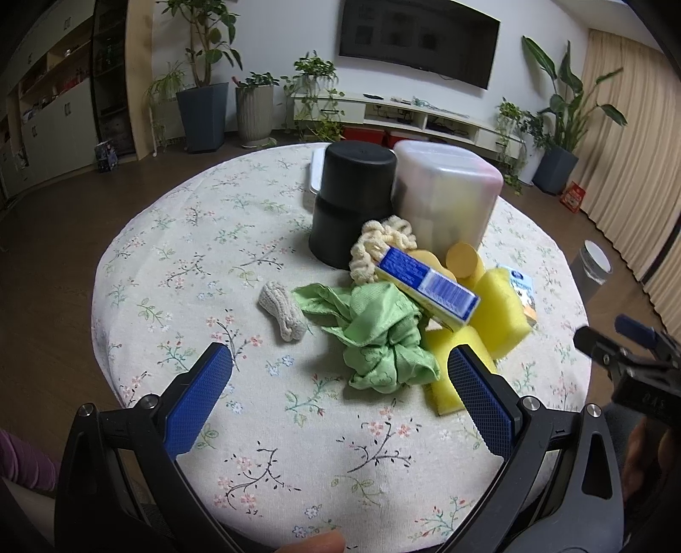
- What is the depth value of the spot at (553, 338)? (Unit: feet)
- About 0.7 feet.
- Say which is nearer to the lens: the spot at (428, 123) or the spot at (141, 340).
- The spot at (141, 340).
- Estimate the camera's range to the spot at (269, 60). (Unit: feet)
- About 4.8 feet.
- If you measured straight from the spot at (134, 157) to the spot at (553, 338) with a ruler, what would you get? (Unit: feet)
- About 9.0 feet.
